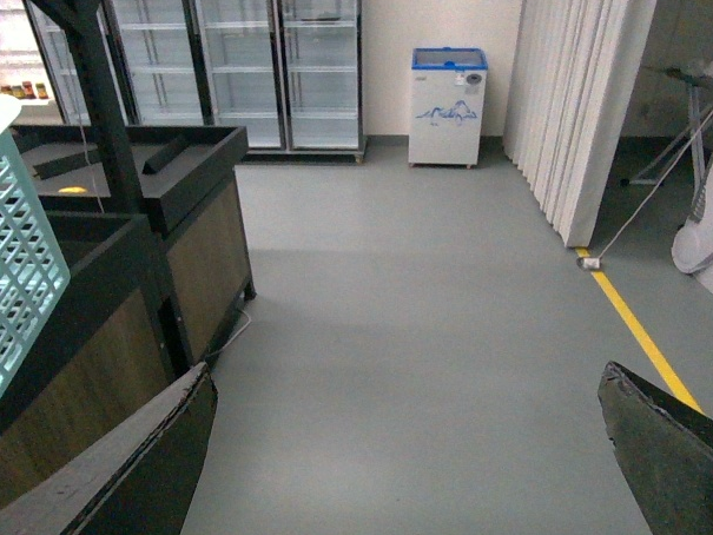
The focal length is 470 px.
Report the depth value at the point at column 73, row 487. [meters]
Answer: 0.07 m
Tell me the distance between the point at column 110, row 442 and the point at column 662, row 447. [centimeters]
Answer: 9 cm
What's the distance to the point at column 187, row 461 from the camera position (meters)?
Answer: 0.09 m
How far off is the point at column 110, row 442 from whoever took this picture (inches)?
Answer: 3 in
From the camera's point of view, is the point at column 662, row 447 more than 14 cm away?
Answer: No
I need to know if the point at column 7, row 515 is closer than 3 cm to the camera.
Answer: No
